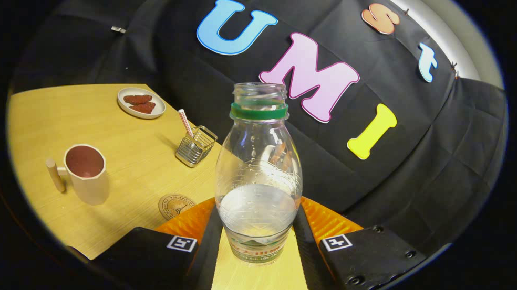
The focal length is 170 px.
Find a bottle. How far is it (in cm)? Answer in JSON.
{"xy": [258, 176], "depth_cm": 9.1}
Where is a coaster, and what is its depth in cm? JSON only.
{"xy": [176, 205], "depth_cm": 32.1}
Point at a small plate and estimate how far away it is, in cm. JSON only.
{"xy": [141, 103], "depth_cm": 56.7}
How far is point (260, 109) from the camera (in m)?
0.09
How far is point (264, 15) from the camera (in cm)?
61.0
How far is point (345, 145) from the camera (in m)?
0.69
